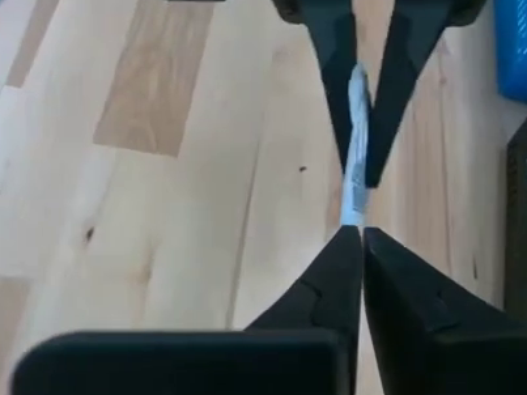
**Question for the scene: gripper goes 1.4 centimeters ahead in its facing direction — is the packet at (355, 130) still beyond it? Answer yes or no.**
Yes

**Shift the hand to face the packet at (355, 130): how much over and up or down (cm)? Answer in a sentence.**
The offset is 0.1 centimeters to the left and 2.3 centimeters up.

